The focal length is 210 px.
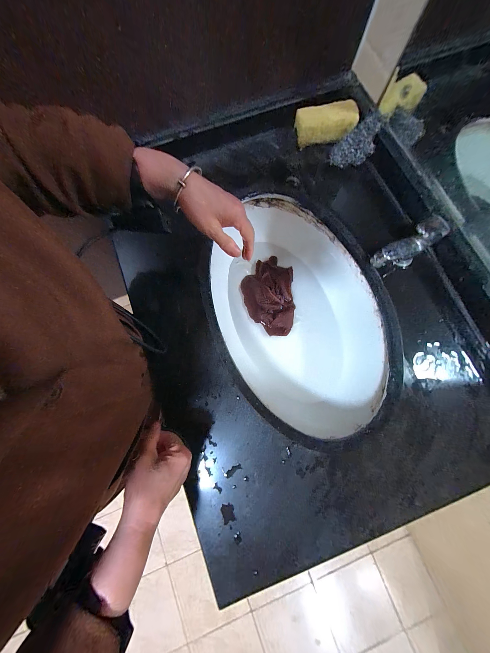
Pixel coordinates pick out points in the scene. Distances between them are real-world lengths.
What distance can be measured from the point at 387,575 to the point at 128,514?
121.6 cm

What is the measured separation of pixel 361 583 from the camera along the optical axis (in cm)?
80.8

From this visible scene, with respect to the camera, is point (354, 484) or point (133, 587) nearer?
point (133, 587)

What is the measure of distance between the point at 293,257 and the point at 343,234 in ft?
0.46

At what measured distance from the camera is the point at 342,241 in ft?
1.44

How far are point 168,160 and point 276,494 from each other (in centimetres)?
48.3

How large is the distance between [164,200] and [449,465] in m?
0.58

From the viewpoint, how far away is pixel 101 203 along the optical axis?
0.27 m

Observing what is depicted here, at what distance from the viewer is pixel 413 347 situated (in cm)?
37.8

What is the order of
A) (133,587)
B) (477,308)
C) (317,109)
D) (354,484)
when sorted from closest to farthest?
(133,587) < (354,484) < (477,308) < (317,109)

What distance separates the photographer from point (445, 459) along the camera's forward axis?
33.1 cm

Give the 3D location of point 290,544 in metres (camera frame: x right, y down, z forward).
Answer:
(0.067, 0.321, 0.307)

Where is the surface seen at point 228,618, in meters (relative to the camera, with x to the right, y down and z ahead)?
(-0.059, 1.078, 0.769)

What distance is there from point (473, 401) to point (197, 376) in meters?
0.46

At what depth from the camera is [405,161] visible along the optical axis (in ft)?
1.28

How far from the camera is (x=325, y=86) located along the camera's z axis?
472mm

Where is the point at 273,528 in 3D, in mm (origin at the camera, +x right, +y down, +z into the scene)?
(43, 303, 312)

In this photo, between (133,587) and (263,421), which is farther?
(263,421)

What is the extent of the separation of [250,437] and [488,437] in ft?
1.25

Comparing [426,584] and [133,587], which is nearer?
[133,587]

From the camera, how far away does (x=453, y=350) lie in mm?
364

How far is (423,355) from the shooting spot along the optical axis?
371 millimetres

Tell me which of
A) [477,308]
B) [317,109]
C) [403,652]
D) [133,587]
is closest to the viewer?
[133,587]
